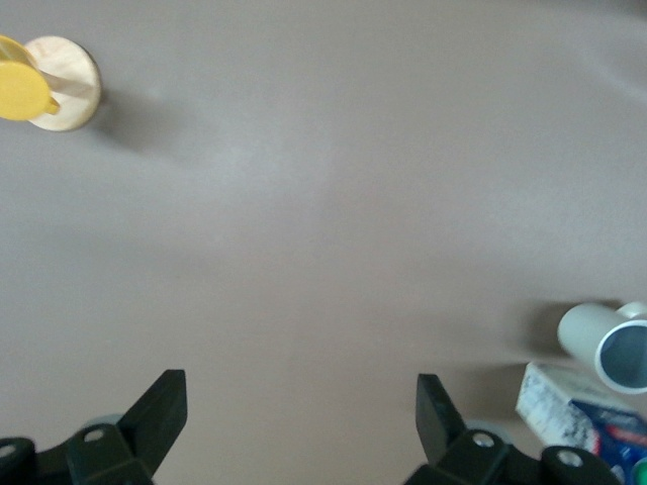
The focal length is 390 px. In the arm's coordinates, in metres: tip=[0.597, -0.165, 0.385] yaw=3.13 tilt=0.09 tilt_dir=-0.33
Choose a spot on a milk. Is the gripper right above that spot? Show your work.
Milk: pixel (581, 419)
Where the gripper would land: (344, 274)
Error right in the picture ≈ 0.262 m
Error up in the picture ≈ -0.146 m
Picture right, in the arm's axes = (cos(yaw), sin(yaw)) = (cos(3.13), sin(3.13)) = (-1.000, 0.012)
Picture up, in the arm's axes = (-sin(yaw), cos(yaw)) = (-0.012, -1.000)
Move = error right · picture right + error up · picture up = 0.262 · (-1.000, 0.012) + (-0.146) · (-0.012, -1.000) = (-0.260, 0.149) m
Goal = tip + move = (0.597, -0.165) + (-0.260, 0.149) = (0.337, -0.016) m
Distance to move = √((-0.260)² + 0.149²) = 0.300 m
Lined up (within 0.02 m)? 0.300 ≥ 0.02, so no
